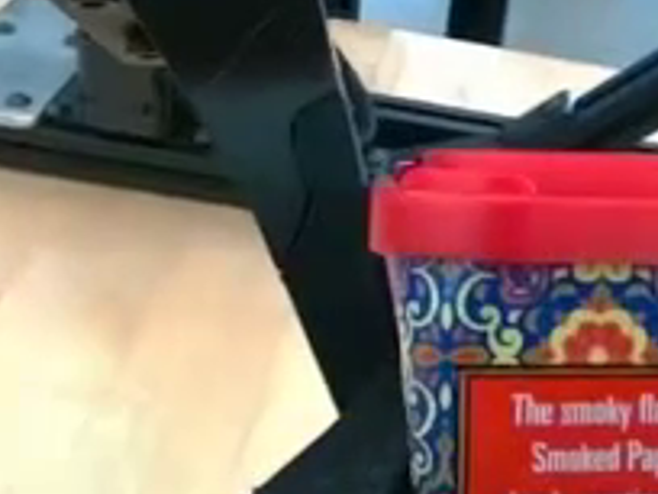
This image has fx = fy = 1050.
Question: What's the depth of the spot at x=427, y=279 in this frame, in cm?
Answer: 7.8 cm.

Question: How far into the scene is the spot at x=324, y=250, counting from the camera, in cm?
Answer: 11.6 cm.

Question: hey which is further back, the spot at x=249, y=437 or the spot at x=469, y=104
Answer: The spot at x=469, y=104.

Question: Check whether the distance from the camera to the spot at x=349, y=343 exceeds 19 cm. Reply YES or NO.
Answer: NO.

Question: Of the spot at x=343, y=376 and the spot at x=578, y=308, which has the smaller depth?
Answer: The spot at x=578, y=308.

